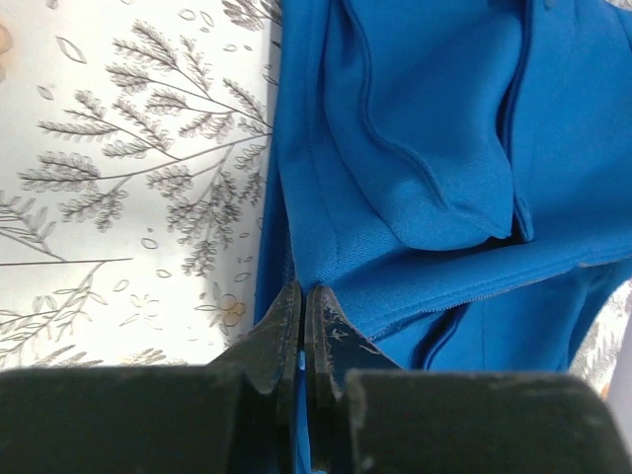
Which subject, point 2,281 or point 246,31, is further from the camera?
point 246,31

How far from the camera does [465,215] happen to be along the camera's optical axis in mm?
187

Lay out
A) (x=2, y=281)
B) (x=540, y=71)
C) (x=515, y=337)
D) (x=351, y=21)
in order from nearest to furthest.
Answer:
(x=2, y=281) < (x=351, y=21) < (x=540, y=71) < (x=515, y=337)

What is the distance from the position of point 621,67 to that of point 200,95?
0.334m

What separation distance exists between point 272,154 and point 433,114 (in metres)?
0.078

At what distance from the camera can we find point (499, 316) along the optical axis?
353mm

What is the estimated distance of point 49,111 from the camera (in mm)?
149

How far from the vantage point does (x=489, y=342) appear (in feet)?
1.142

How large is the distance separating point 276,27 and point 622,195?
33.0cm

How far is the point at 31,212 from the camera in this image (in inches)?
5.94

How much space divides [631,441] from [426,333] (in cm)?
67.8

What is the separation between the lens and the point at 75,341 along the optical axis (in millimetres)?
169

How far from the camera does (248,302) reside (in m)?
0.218

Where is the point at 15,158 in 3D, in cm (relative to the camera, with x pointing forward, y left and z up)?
(14.5, 10.4, 2.7)

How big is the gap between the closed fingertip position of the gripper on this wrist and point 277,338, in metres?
0.056

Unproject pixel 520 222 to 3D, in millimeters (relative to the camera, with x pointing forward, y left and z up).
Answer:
(263, -127, 9)

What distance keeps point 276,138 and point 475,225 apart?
0.332 feet

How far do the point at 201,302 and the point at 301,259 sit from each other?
0.233 feet

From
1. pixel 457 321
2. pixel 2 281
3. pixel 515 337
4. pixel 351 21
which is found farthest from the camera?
pixel 515 337

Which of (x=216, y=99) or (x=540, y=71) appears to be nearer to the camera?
(x=216, y=99)

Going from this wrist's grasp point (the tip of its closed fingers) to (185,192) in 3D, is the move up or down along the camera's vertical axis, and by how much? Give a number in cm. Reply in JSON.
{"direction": "up", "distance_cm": 4.0}

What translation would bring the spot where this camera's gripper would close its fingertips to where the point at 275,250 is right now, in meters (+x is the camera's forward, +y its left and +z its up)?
(0.065, 0.018, 0.014)

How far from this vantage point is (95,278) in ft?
0.555

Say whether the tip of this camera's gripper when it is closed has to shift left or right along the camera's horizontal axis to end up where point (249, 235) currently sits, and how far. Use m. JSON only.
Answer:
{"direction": "left", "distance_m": 0.031}

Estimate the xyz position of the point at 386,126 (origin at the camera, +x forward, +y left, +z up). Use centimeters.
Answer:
(19.5, -3.2, 5.0)

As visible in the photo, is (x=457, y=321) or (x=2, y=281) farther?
(x=457, y=321)

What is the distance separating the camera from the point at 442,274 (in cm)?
20.1
